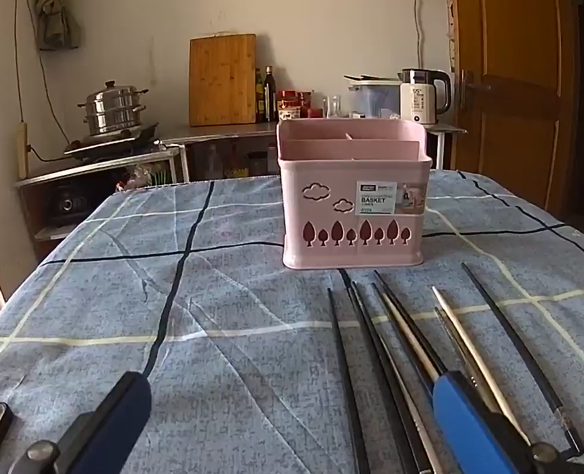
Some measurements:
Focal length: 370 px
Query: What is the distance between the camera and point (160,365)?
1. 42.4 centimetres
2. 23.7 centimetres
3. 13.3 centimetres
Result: 2
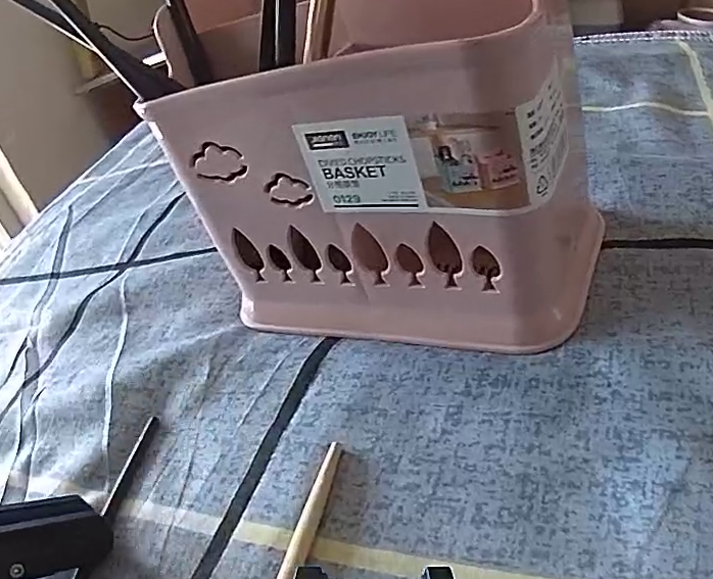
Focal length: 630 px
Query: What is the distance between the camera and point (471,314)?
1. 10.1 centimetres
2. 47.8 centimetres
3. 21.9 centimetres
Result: 3
